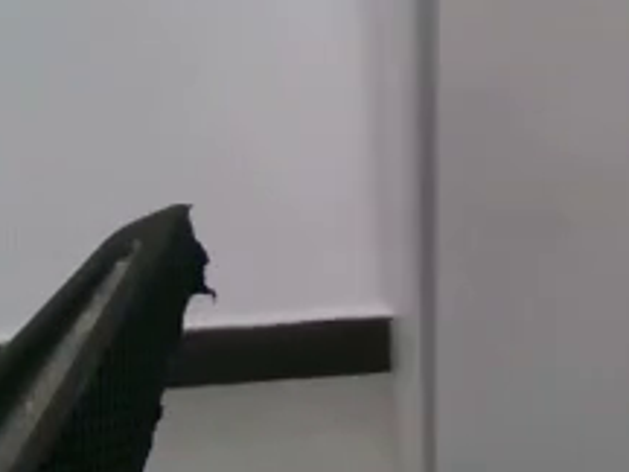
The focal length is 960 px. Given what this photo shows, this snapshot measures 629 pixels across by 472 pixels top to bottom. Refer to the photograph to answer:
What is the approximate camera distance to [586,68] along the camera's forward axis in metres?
0.347

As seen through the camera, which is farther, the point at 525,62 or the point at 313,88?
the point at 313,88

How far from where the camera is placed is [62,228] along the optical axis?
2.240ft

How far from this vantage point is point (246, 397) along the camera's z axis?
75.9 cm

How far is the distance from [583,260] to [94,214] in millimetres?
372

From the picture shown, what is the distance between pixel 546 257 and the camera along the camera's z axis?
41.0cm

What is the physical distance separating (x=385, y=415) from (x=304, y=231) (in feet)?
0.526

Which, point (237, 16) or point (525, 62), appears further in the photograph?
point (237, 16)

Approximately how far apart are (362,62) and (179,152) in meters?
0.135

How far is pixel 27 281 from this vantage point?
2.327 ft

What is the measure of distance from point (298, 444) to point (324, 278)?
0.418ft

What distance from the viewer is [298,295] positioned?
28.60 inches

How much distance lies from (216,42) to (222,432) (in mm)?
302

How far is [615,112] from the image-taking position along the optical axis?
14.15 inches

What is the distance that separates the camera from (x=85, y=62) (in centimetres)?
60.4

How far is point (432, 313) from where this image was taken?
1.401ft

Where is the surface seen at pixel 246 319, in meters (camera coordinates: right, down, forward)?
(-0.049, 0.063, 0.739)

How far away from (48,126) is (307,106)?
160mm

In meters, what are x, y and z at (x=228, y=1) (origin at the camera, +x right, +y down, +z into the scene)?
(-0.047, -0.136, 0.578)

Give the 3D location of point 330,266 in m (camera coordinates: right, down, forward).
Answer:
(0.013, 0.023, 0.708)
